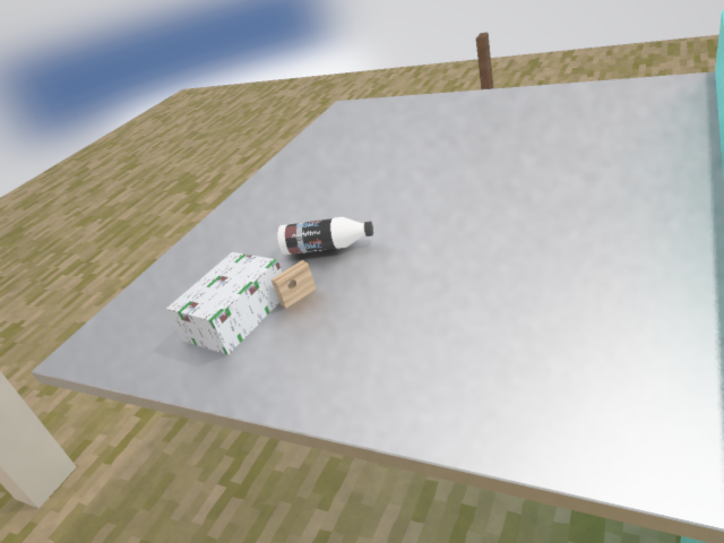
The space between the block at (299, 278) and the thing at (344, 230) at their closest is 9.8 centimeters.
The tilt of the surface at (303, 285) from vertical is 0°.
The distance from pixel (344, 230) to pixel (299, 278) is 15.7 centimeters.
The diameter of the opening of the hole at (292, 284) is 1.9 centimeters.
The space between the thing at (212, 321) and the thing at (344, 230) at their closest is 8.9 centimeters.
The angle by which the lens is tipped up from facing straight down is 57°.
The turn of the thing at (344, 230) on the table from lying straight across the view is 7°.
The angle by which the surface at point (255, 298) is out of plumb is 0°.
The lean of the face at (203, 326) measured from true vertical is 0°.
